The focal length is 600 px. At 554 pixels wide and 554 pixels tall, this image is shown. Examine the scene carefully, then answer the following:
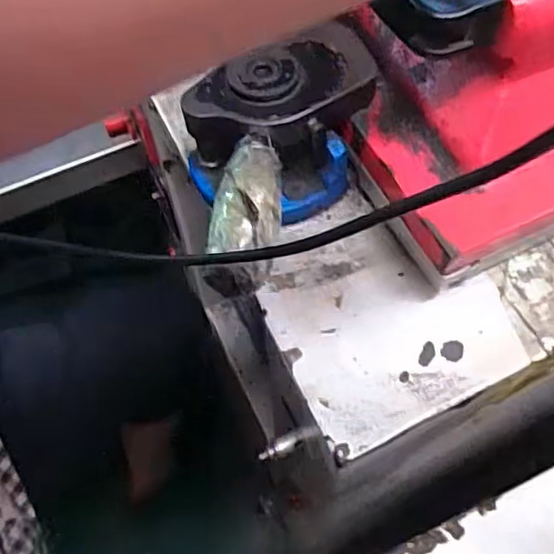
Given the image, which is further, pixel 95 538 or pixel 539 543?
pixel 95 538

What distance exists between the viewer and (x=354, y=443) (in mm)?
310

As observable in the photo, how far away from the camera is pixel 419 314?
0.345m

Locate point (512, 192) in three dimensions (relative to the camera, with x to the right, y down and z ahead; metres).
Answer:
(0.129, -0.046, 0.326)

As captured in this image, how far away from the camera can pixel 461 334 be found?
0.339m

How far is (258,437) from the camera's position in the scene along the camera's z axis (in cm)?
94.4

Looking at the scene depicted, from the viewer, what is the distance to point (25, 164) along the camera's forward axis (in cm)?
60.4

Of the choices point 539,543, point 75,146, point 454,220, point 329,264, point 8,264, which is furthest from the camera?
point 8,264

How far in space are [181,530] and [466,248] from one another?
2.828ft

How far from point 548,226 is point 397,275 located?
9.2 cm

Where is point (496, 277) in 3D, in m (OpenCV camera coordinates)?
(0.130, 0.000, 0.354)

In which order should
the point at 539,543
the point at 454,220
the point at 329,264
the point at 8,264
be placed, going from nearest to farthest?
the point at 539,543 < the point at 454,220 < the point at 329,264 < the point at 8,264

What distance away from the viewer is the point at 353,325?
343 millimetres

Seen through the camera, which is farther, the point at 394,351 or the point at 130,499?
the point at 130,499

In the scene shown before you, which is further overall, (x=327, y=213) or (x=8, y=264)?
(x=8, y=264)

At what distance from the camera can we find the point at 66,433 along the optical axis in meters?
0.882

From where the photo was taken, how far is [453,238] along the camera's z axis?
31.7 centimetres

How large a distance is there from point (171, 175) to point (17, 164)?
0.583ft

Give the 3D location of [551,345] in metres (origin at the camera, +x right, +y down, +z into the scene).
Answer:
(0.156, 0.039, 0.338)

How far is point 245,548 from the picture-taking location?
1018mm

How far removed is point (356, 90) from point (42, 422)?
0.708 m

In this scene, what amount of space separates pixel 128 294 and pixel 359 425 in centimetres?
50.4

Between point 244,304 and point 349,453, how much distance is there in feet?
1.491
